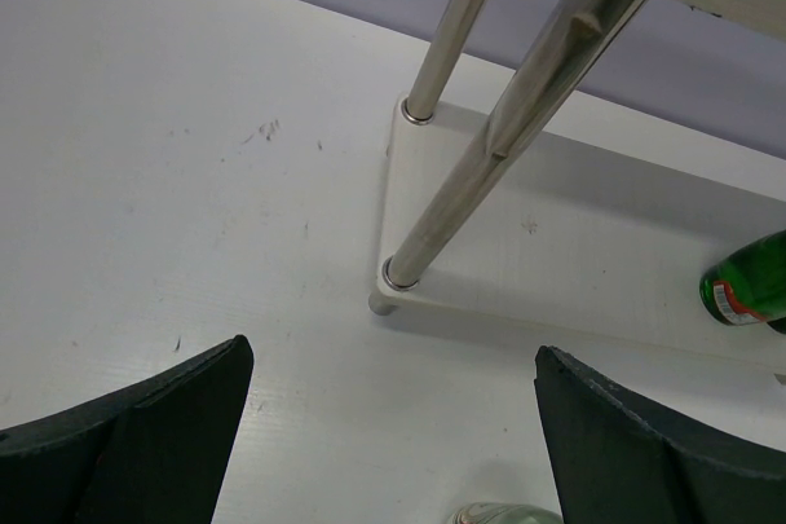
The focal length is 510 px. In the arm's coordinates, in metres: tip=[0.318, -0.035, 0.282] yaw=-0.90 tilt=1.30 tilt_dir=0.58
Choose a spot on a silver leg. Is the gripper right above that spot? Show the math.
Silver leg: pixel (592, 9)
Spot straight below the gripper: (299, 447)
Gap right in the image ≈ 0.053 m
Gap up in the image ≈ 0.110 m
Image right, in the arm's axes = (cos(yaw), sin(yaw)) = (cos(-0.90), sin(-0.90)) = (0.622, -0.783)
Image up, in the arm's axes = (-sin(yaw), cos(yaw)) = (0.783, 0.622)
Move = gap right * image right + gap up * image up = 0.053 * (0.622, -0.783) + 0.110 * (0.783, 0.622) = (0.119, 0.027) m
Target = tip + move = (0.318, -0.035) + (0.119, 0.027) = (0.437, -0.008) m
Distance to move = sqrt(0.119^2 + 0.027^2) = 0.122 m
Lined up (within 0.02 m)? 0.122 >= 0.02, so no
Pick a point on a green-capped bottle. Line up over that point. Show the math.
Green-capped bottle: pixel (773, 278)
Spot straight below the gripper: (299, 447)
Gap right in the image ≈ 0.352 m
Gap up in the image ≈ 0.133 m
Image right, in the arm's axes = (cos(yaw), sin(yaw)) = (cos(-0.90), sin(-0.90)) = (0.622, -0.783)
Image up, in the arm's axes = (-sin(yaw), cos(yaw)) = (0.783, 0.622)
Move = gap right * image right + gap up * image up = 0.352 * (0.622, -0.783) + 0.133 * (0.783, 0.622) = (0.323, -0.193) m
Target = tip + move = (0.318, -0.035) + (0.323, -0.193) = (0.641, -0.228) m
Distance to move = sqrt(0.323^2 + (-0.193)^2) = 0.376 m
Lined up before moving (within 0.02 m)? 0.376 >= 0.02, so no
